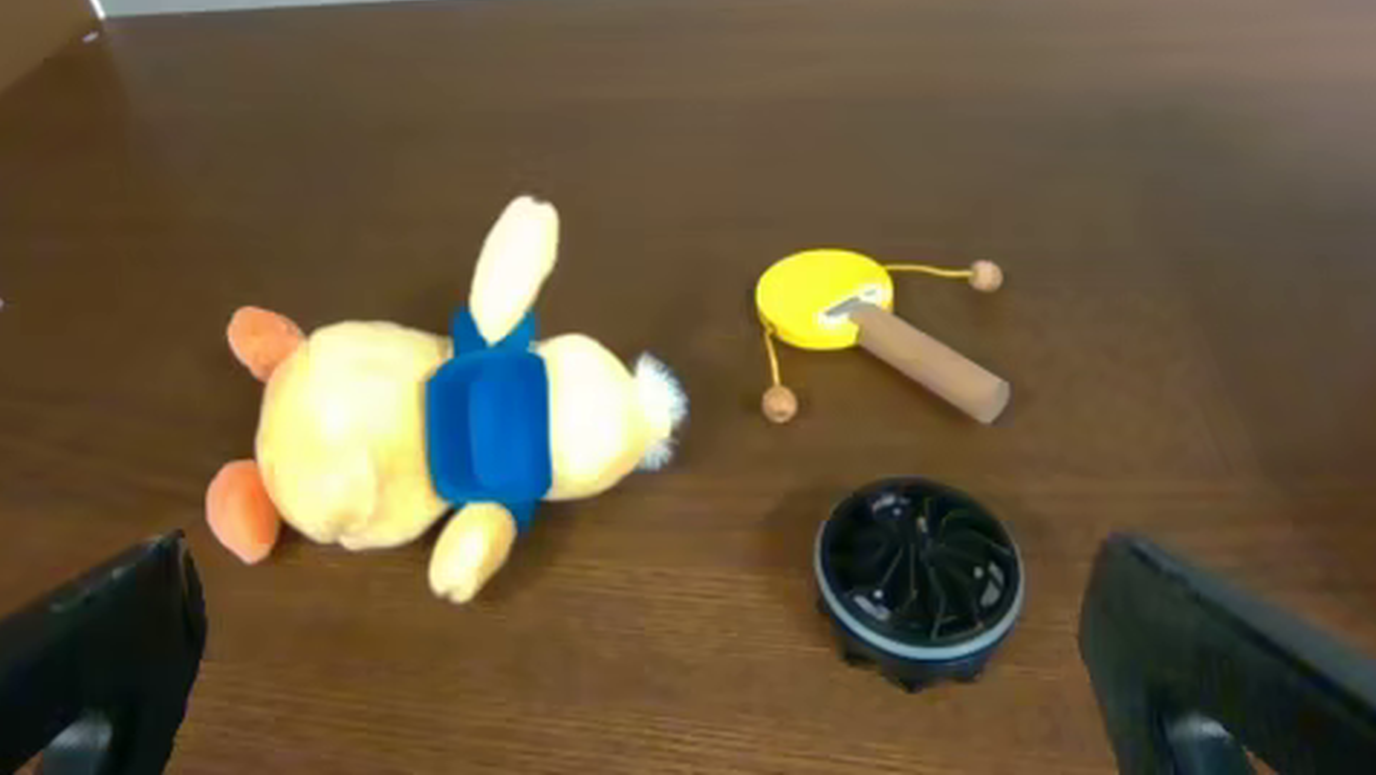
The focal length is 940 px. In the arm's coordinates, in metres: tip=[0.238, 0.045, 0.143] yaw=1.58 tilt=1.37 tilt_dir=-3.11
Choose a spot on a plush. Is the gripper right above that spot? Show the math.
Plush: at (466, 426)
Spot straight below the gripper: below the image
Offset right in the image ≈ -0.063 m
Offset up in the image ≈ 0.124 m
Image right, in the arm's axes = (cos(yaw), sin(yaw)) = (cos(1.58), sin(1.58)) = (-0.009, 1.000)
Image up, in the arm's axes = (-sin(yaw), cos(yaw)) = (-1.000, -0.009)
Move = offset right * image right + offset up * image up = -0.063 * (-0.009, 1.000) + 0.124 * (-1.000, -0.009) = (-0.123, -0.064) m
Target = tip + move = (0.238, 0.045) + (-0.123, -0.064) = (0.115, -0.019) m
Distance to move = sqrt((-0.123)^2 + (-0.064)^2) = 0.139 m
Lined up (within 0.02 m)? 0.139 >= 0.02, so no
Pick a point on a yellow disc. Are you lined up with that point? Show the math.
Yellow disc: at (813, 279)
Spot straight below the gripper: below the image
Offset right in the image ≈ 0.046 m
Offset up in the image ≈ 0.216 m
Image right, in the arm's axes = (cos(yaw), sin(yaw)) = (cos(1.58), sin(1.58)) = (-0.009, 1.000)
Image up, in the arm's axes = (-sin(yaw), cos(yaw)) = (-1.000, -0.009)
Move = offset right * image right + offset up * image up = 0.046 * (-0.009, 1.000) + 0.216 * (-1.000, -0.009) = (-0.216, 0.044) m
Target = tip + move = (0.238, 0.045) + (-0.216, 0.044) = (0.022, 0.089) m
Distance to move = sqrt((-0.216)^2 + 0.044^2) = 0.220 m
Lined up (within 0.02 m)? 0.220 >= 0.02, so no
